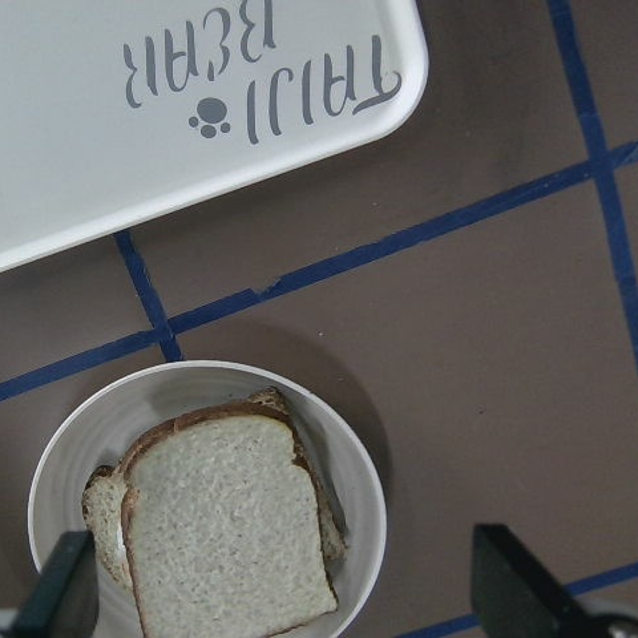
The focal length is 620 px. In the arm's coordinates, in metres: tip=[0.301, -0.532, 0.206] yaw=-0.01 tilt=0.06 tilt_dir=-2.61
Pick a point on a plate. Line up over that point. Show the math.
Plate: pixel (100, 431)
Spot straight below the gripper: (272, 383)
Offset right in the image ≈ -0.096 m
Offset up in the image ≈ -0.028 m
Image right, in the arm's axes = (cos(yaw), sin(yaw)) = (cos(-0.01), sin(-0.01)) = (1.000, -0.010)
Image up, in the arm's axes = (-sin(yaw), cos(yaw)) = (0.010, 1.000)
Move = offset right · image right + offset up · image up = -0.096 · (1.000, -0.010) + (-0.028) · (0.010, 1.000) = (-0.096, -0.027) m
New position = tip + move = (0.301, -0.532) + (-0.096, -0.027) = (0.205, -0.559) m
Distance to move = √((-0.096)² + (-0.027)²) = 0.100 m
Lined up to begin with (within 0.02 m)? 0.100 ≥ 0.02, so no
